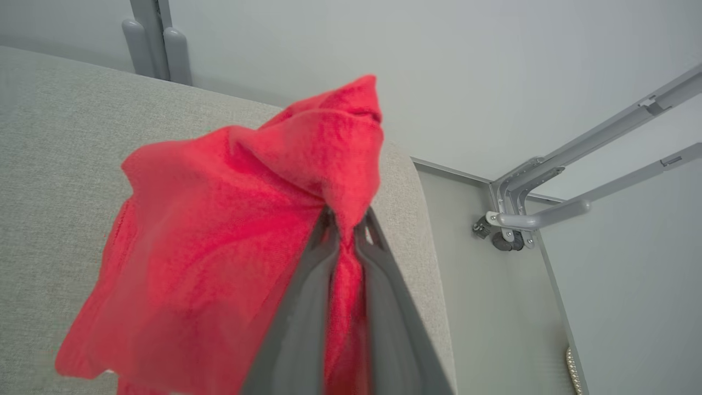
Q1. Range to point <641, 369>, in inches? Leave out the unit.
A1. 21.2

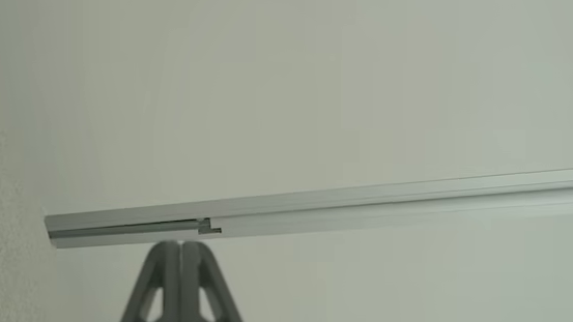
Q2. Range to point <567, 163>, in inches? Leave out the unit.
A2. 30.7

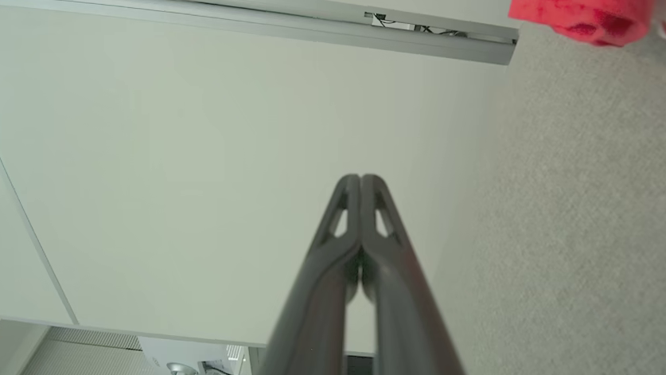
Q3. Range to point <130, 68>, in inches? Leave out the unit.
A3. 28.7

